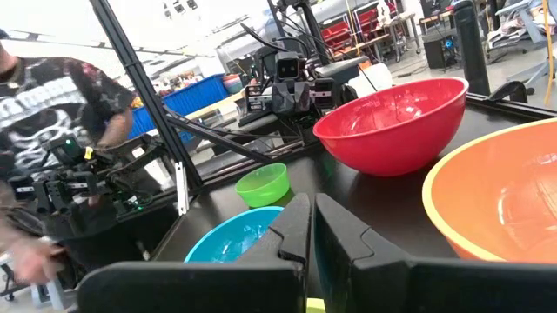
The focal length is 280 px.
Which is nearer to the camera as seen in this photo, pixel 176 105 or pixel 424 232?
pixel 424 232

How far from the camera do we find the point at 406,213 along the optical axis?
1.282 feet

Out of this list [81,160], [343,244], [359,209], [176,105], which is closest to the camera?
[343,244]

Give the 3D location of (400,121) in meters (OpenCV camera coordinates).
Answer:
(0.245, -0.075, 0.571)

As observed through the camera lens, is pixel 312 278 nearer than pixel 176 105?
Yes

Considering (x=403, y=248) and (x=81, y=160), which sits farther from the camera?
(x=81, y=160)

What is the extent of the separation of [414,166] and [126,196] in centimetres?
83.7

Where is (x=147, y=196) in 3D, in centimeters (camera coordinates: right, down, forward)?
(-43.0, 12.7, 91.9)

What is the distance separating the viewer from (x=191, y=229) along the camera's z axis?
2.078ft

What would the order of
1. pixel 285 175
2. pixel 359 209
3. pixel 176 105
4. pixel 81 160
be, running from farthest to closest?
pixel 176 105
pixel 81 160
pixel 285 175
pixel 359 209

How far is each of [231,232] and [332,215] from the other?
367 mm

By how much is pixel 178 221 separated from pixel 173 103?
5.756 ft

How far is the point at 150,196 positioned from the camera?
3.034ft

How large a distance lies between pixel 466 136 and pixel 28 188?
1125 mm

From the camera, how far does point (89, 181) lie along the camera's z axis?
2.631 ft

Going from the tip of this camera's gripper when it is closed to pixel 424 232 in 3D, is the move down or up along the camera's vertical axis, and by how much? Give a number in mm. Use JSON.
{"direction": "down", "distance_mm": 73}

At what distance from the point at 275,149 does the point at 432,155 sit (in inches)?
19.83

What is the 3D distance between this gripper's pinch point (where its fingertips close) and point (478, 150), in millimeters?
257

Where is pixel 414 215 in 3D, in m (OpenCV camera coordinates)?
(0.184, 0.078, 0.382)

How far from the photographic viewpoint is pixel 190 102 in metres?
2.279

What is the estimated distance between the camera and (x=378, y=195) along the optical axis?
1.519 feet

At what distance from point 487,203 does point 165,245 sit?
22.83 inches

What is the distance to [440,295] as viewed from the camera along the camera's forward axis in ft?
0.114

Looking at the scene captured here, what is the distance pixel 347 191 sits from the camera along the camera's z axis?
513mm

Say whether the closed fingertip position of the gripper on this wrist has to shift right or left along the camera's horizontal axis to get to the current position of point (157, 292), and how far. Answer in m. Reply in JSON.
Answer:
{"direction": "left", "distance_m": 0.026}

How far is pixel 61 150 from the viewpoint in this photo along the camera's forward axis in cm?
81.8

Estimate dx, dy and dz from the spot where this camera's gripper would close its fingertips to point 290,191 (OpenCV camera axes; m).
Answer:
(0.013, 0.054, 0.503)
